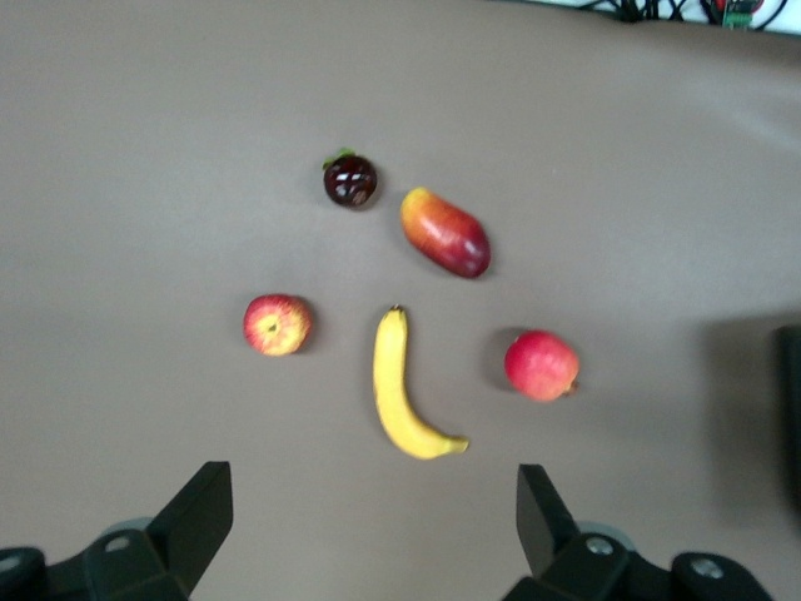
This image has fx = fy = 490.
Can you estimate how wide the apple at (277, 324) actually is? Use centimeters. Just the number. 7.4
